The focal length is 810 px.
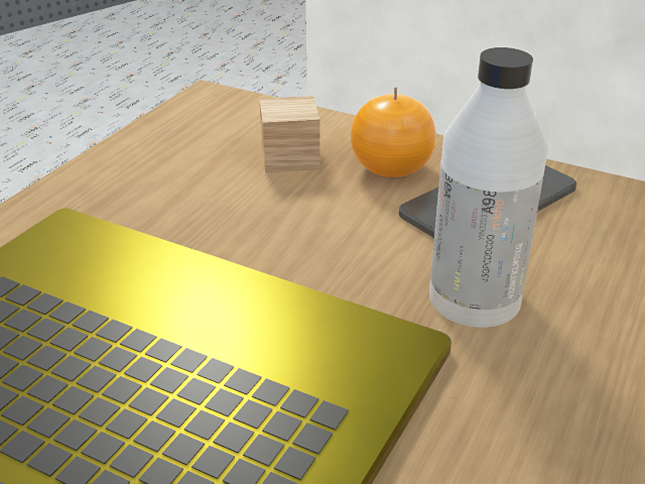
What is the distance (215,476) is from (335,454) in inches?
2.48

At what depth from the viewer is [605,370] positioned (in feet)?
1.630

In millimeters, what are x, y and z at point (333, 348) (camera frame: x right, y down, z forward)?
(7, 65, 498)

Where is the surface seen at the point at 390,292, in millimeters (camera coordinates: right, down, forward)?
(47, 35, 562)

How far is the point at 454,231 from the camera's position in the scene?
50.1cm

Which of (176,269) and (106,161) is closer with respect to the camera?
(176,269)

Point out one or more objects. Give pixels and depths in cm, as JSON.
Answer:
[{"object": "laptop", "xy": [159, 368], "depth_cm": 48.4}, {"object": "cube", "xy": [290, 133], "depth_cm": 68.2}, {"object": "bottle", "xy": [489, 196], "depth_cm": 47.5}]

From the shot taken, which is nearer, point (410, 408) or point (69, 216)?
point (410, 408)

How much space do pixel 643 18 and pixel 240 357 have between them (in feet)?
2.051

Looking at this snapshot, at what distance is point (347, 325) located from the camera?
0.516 metres

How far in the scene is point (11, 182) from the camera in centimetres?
254.7

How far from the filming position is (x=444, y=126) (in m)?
1.046

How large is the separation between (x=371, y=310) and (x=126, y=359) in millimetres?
156

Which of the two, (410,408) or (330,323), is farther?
(330,323)

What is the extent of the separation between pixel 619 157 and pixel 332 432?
25.71 inches

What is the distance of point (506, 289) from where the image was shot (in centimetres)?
51.7

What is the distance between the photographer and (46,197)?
66.7 cm

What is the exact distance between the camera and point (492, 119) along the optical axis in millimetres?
461
